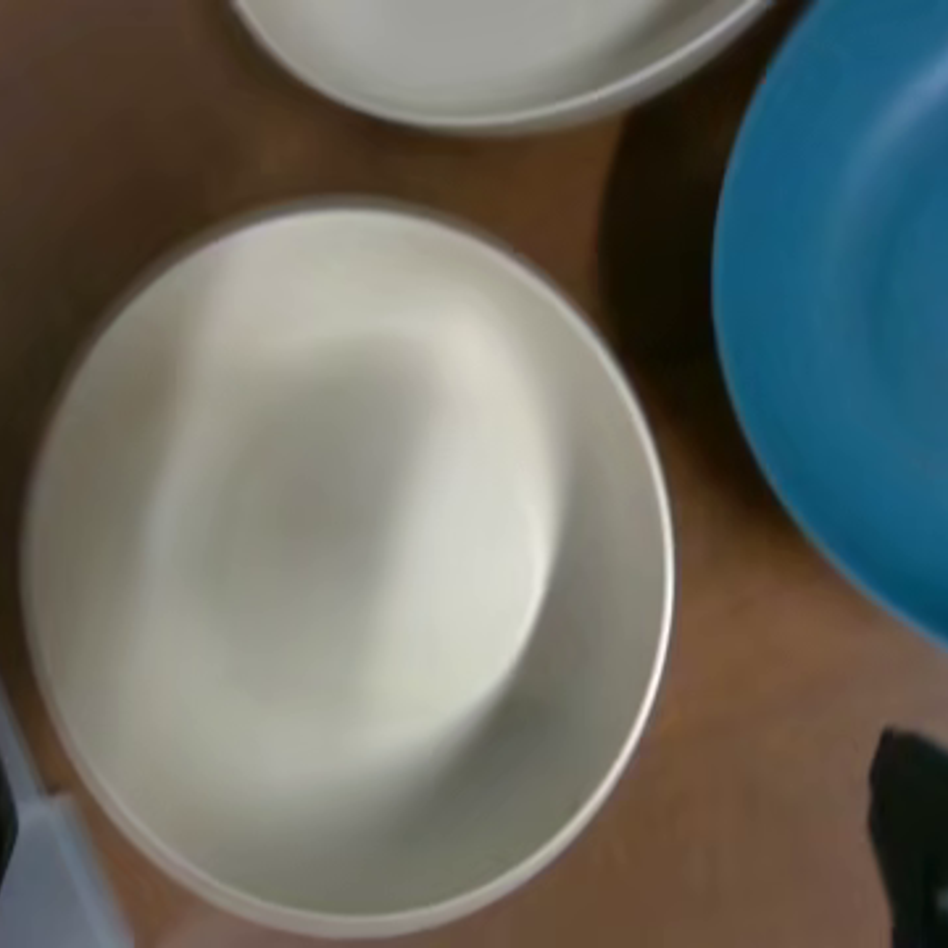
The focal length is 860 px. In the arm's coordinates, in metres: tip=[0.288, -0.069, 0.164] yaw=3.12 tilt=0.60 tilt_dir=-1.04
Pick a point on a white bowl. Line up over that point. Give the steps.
White bowl: at (351, 564)
Spot straight below the gripper: (613, 629)
Gap right in the picture ≈ -0.087 m
Gap up in the picture ≈ 0.017 m
Picture right, in the arm's axes = (cos(yaw), sin(yaw)) = (cos(3.12), sin(3.12)) = (-1.000, 0.022)
Picture up, in the arm's axes = (-sin(yaw), cos(yaw)) = (-0.022, -1.000)
Move = gap right × picture right + gap up × picture up = -0.087 × (-1.000, 0.022) + 0.017 × (-0.022, -1.000) = (0.087, -0.019) m
New position = tip + move = (0.288, -0.069) + (0.087, -0.019) = (0.375, -0.088) m
Distance to move = √(0.087² + (-0.019)²) = 0.089 m
Lined up already (within 0.02 m)? 0.089 ≥ 0.02, so no
